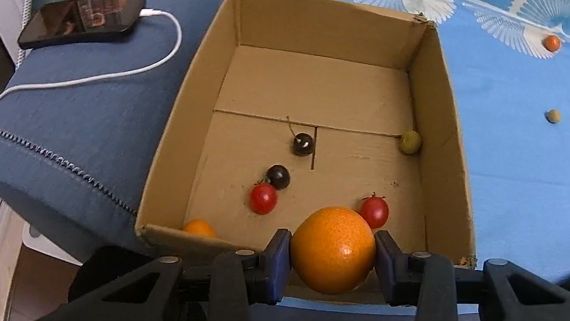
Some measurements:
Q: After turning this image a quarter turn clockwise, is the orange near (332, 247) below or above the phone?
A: below
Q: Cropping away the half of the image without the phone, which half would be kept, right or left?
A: left
